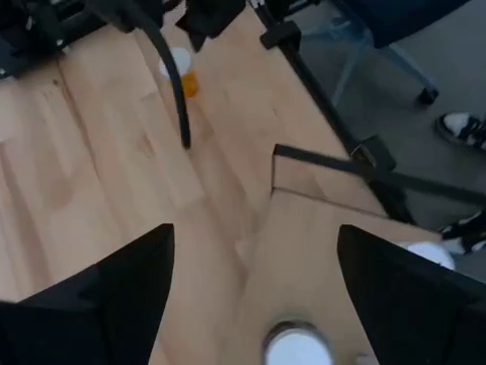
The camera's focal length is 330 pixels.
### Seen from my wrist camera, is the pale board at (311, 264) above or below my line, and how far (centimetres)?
15.9cm down

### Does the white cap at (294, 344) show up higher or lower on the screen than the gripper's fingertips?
lower

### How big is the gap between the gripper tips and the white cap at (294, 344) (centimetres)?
18.5cm

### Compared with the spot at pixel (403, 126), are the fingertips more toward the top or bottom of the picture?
bottom

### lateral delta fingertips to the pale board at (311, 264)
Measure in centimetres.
8.0cm right

